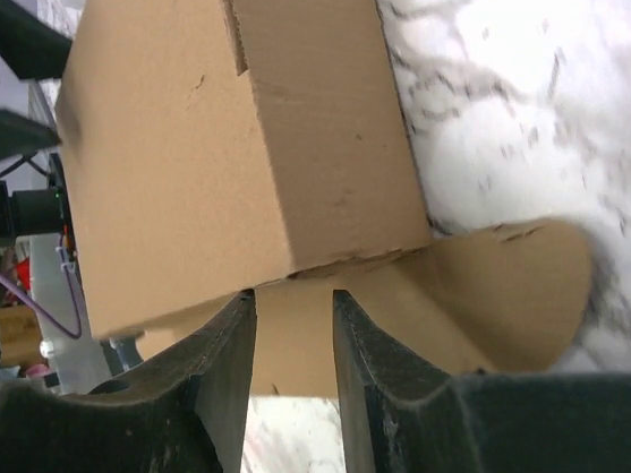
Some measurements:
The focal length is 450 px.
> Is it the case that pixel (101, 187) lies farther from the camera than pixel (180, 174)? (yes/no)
yes
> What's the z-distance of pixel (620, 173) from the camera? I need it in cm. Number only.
11.5
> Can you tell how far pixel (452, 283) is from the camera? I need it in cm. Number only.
15.3
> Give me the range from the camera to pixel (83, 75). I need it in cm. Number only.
26.6
